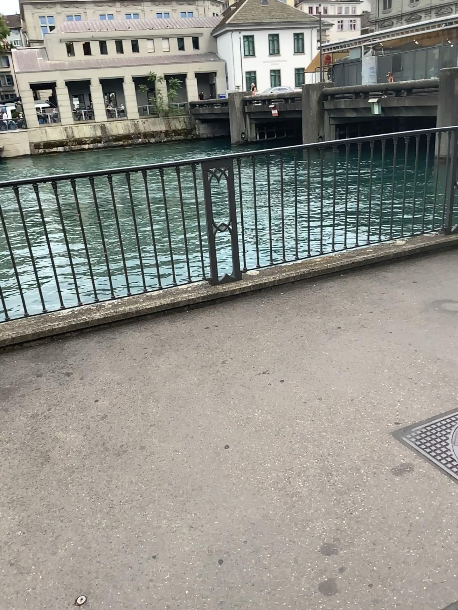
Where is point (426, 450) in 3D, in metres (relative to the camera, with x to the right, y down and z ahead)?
(0.87, 0.67, 2.23)

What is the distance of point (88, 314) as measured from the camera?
3.84m

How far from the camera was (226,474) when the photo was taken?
7.25 feet

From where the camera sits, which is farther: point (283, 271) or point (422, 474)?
point (283, 271)

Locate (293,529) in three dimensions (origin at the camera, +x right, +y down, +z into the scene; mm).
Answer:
(244, 861, 1894)

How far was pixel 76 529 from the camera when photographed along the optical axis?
2.00 meters

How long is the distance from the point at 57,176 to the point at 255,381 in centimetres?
197

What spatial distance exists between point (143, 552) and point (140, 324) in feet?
7.01

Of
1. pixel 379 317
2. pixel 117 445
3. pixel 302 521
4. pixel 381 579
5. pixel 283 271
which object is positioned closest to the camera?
pixel 381 579

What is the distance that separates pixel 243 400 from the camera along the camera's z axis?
109 inches

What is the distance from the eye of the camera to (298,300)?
4.05m

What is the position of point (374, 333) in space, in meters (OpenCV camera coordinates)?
(0.98, 0.24, 3.39)

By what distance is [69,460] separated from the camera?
2.40m

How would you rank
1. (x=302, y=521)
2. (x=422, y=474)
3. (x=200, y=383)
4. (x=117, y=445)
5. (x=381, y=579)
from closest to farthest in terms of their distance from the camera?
(x=381, y=579) < (x=302, y=521) < (x=422, y=474) < (x=117, y=445) < (x=200, y=383)

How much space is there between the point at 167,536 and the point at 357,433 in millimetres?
1006

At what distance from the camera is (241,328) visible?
11.9 feet

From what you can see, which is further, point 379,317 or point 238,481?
point 379,317

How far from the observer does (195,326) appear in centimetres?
372

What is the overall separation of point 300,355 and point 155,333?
1089 millimetres

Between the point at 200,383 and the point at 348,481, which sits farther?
the point at 200,383

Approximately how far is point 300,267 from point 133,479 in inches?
110

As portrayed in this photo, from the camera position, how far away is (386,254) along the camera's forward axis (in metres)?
4.82

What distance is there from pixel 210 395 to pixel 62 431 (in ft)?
2.61
